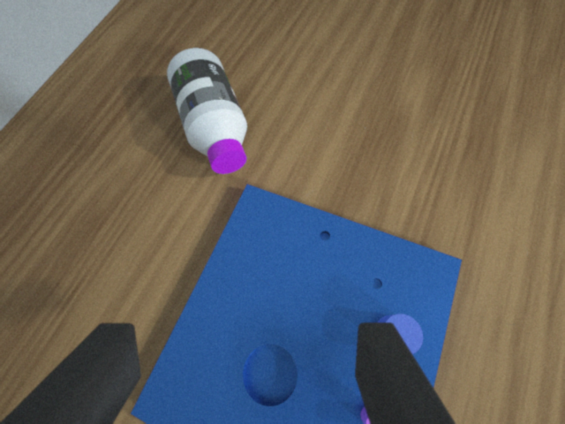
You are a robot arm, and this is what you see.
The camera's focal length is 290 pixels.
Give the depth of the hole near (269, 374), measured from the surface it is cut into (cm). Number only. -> 1.0
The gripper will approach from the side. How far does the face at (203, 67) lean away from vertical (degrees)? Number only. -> 69
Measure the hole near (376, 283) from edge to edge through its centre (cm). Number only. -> 0.7
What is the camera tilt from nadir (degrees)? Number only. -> 22
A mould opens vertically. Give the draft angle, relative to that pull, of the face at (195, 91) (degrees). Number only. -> 82
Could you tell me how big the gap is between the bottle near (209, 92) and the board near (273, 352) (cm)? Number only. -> 1.7
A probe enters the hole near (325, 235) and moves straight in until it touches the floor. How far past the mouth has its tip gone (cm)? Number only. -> 0.6
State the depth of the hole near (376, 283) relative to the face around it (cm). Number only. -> 0.3
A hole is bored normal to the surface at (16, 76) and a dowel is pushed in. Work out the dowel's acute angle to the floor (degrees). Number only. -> 0
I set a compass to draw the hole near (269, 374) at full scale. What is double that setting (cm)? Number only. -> 3.7
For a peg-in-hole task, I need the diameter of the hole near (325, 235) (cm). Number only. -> 0.8
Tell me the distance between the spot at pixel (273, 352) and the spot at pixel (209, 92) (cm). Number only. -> 20.7
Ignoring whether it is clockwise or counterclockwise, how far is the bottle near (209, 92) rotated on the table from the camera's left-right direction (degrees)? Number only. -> 68
